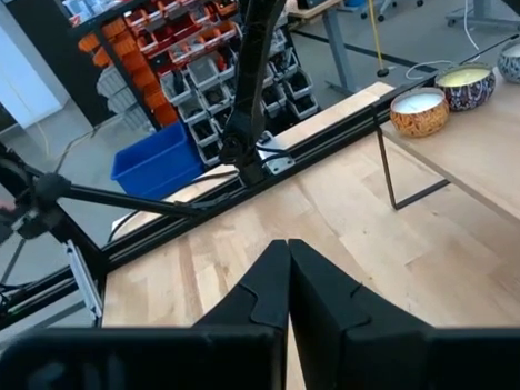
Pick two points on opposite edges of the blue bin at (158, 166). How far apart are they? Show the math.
Physical size ~ 51.5 cm
Edges: (121, 185), (195, 146)
Size in the image = sqrt((195 - 121)**2 + (185 - 146)**2) = 84 px
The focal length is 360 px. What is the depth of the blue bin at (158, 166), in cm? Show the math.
Distance from the camera = focal length * physical size / size in the image = 360 * 51.5 / 84 = 220.7 cm
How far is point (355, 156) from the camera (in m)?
0.696
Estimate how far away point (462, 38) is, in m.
2.667
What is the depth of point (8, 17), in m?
4.033
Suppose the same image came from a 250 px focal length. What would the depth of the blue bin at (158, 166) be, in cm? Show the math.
Distance from the camera = focal length * physical size / size in the image = 250 * 51.5 / 84 = 153.3 cm
